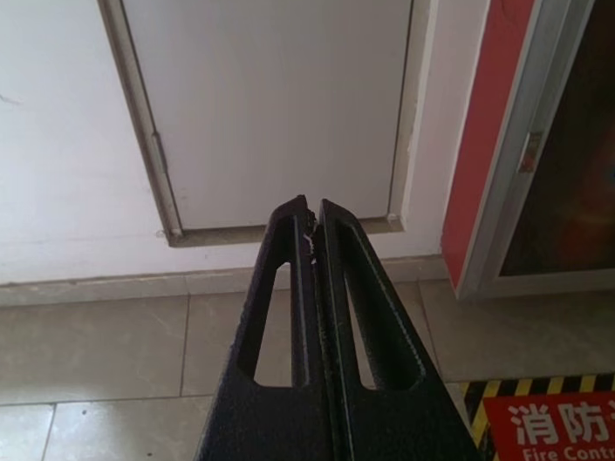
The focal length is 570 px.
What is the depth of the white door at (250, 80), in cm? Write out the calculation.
True size ≈ 53.2 cm
Opposite edges: (129, 80), (402, 80)
Size in pixels = 402 - 129 = 273 px
Distance = focal length * true size / size in pixels = 570 * 53.2 / 273 = 111.1 cm
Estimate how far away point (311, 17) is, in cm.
102.3
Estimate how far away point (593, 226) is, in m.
1.122
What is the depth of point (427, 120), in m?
1.151
